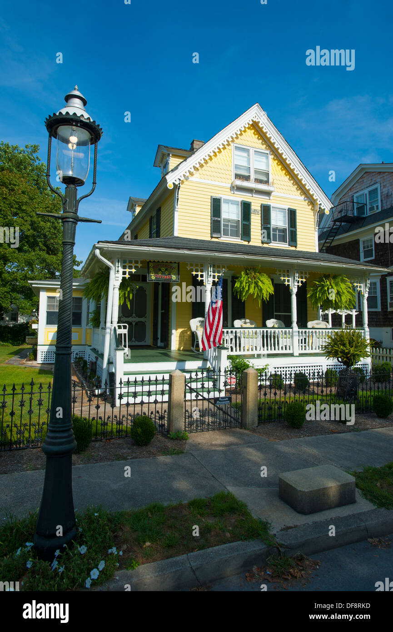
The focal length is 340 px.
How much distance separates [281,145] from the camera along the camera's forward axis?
51.8 ft

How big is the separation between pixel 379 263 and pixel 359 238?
2847 mm

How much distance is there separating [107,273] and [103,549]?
9359 mm

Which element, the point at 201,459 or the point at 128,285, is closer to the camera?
the point at 201,459

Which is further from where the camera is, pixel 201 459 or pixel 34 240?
pixel 34 240

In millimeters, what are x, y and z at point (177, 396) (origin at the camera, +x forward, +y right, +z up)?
(6766, -377, -1593)

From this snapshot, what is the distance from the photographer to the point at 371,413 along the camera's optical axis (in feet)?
29.4

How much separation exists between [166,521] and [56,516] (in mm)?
1208

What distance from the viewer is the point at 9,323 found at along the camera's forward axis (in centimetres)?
3844

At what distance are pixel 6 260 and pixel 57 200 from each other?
8628 millimetres

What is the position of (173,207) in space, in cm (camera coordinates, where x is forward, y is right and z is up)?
(1425, -96, 453)

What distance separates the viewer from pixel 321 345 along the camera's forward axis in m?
12.4

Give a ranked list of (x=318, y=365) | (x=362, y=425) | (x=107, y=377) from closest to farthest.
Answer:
(x=362, y=425) → (x=107, y=377) → (x=318, y=365)

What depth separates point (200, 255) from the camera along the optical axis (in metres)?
10.9

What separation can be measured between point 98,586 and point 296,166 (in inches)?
674

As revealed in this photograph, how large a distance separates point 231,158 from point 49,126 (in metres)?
13.1

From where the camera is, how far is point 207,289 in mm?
11312

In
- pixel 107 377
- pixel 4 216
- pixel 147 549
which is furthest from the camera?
pixel 4 216

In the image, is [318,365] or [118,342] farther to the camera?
[318,365]

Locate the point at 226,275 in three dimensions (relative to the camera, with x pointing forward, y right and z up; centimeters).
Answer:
(1463, 130, 174)

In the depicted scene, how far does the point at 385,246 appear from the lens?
2216 cm

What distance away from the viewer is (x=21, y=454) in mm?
5727

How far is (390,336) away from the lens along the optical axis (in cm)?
2153
